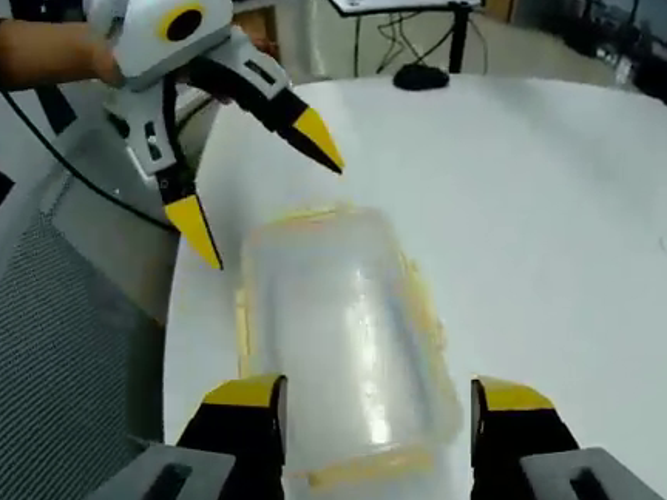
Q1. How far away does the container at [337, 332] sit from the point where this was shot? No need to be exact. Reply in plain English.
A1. Seen from the camera, the container at [337, 332] lies at a depth of 25 centimeters.

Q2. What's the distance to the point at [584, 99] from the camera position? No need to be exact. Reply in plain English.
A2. Relative to the camera, the point at [584, 99] sits at a depth of 48 centimeters.

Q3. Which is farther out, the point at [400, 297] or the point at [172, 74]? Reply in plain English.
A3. Comparing the point at [172, 74] and the point at [400, 297], the more distant object is the point at [400, 297].

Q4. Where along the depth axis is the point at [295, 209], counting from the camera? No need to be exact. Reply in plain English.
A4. Relative to the camera, the point at [295, 209] sits at a depth of 34 centimeters.

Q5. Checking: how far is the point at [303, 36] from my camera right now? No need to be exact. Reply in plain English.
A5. As far as I can tell, the point at [303, 36] is 202 centimeters from the camera.

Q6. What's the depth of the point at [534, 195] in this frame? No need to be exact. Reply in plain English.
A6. The depth at the point at [534, 195] is 32 centimeters.

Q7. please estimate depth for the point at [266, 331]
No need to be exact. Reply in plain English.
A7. In this image, the depth of the point at [266, 331] is roughly 26 centimeters.

